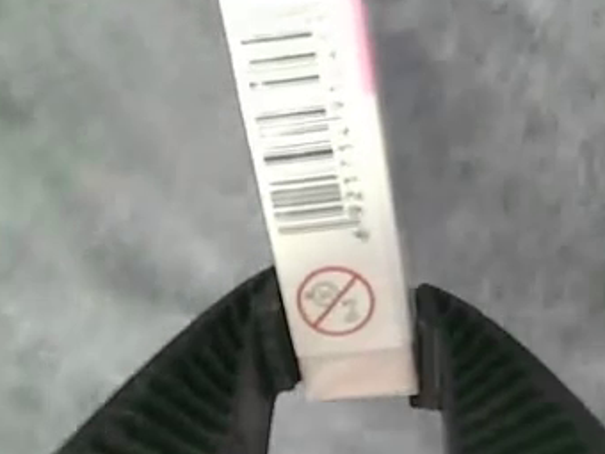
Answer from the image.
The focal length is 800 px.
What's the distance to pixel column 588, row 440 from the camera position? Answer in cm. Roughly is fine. 9cm
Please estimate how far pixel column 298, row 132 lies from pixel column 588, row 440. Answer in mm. 53mm
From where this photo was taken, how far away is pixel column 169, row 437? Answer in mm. 99mm
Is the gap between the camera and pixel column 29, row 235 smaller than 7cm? no
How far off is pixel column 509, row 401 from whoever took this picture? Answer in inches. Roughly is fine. 4in
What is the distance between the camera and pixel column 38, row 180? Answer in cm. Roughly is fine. 14cm
